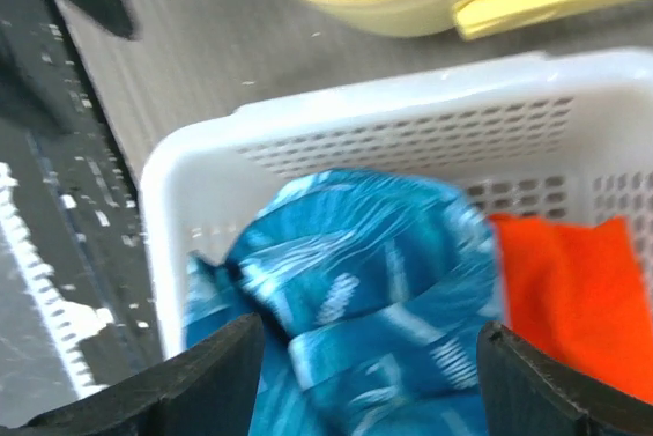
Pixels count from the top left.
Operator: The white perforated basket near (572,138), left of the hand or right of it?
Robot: right
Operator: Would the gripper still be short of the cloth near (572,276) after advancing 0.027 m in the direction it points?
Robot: yep
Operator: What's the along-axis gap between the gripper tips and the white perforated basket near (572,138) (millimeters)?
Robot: 138
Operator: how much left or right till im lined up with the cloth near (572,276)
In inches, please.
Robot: 3.3 to the right
